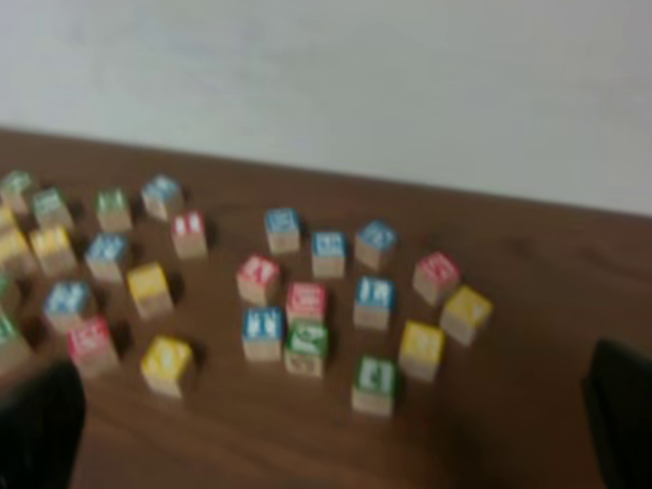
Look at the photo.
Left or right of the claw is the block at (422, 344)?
right

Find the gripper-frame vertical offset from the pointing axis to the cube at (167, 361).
Down by 19.4 cm

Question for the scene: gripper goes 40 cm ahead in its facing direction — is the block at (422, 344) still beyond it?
No

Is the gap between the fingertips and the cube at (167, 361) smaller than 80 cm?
Yes

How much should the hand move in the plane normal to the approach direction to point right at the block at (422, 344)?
Right by 7.8 cm and down by 19.1 cm

